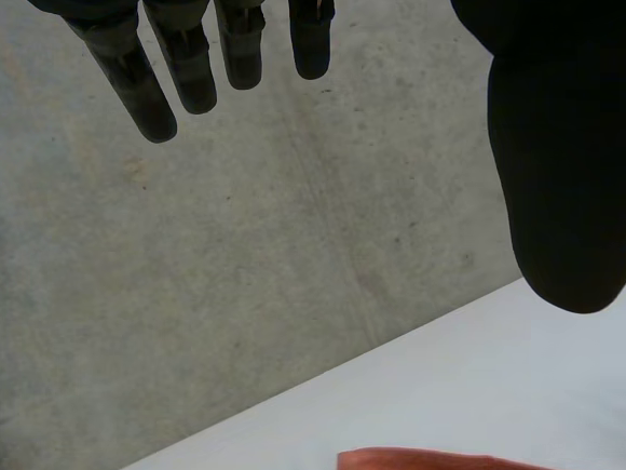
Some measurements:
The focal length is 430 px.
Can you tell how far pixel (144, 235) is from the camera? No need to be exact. 640 mm
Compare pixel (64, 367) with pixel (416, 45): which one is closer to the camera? Pixel (64, 367)
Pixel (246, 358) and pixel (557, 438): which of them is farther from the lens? Pixel (246, 358)
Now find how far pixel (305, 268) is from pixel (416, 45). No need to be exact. 428 mm
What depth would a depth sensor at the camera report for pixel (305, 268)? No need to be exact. 688 mm
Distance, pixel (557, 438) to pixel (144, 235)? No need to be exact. 569 mm
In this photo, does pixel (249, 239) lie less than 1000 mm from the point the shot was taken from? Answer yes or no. Yes
